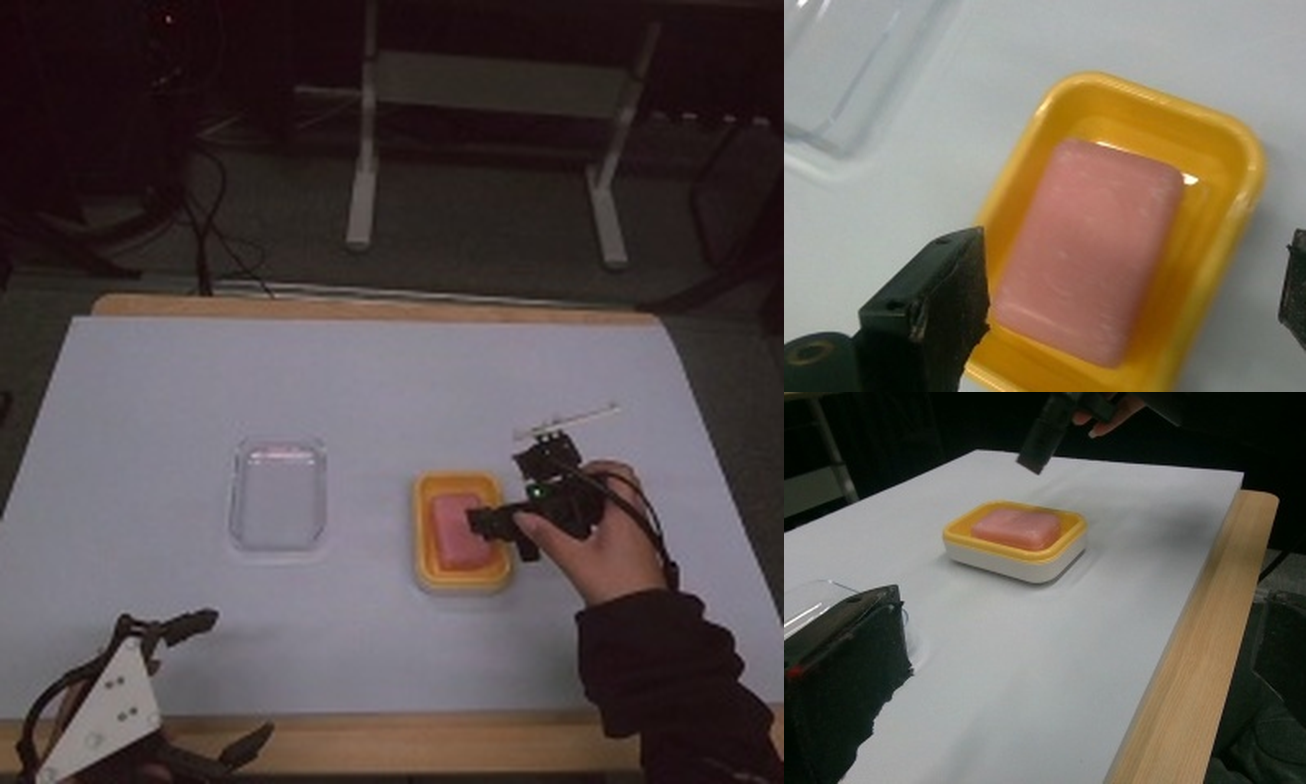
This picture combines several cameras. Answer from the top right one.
If I'm looking through this camera, how far away is the soap at 1089,247?
153 millimetres
Find the depth of the dish at 1227,129.
161 millimetres
What's your best estimate of how long the soap at 1089,247 is?
75 millimetres
I need the width of the soap at 1089,247.
49 millimetres
